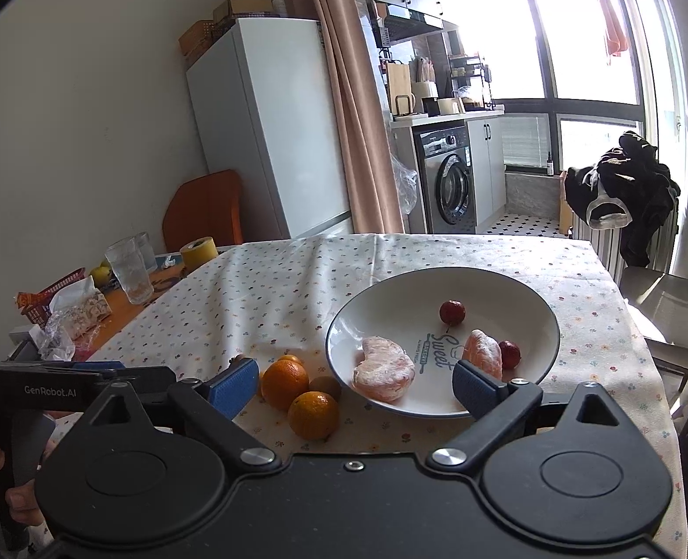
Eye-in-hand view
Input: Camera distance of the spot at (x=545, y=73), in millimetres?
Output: 1813 millimetres.
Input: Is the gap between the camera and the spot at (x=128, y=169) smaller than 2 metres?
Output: Yes.
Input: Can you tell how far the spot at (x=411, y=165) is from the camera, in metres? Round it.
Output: 1.61 metres.
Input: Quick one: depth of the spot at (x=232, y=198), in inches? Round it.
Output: 46 inches.
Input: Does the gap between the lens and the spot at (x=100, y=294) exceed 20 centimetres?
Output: Yes.
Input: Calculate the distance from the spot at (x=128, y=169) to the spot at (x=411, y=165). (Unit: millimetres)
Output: 1375 millimetres.
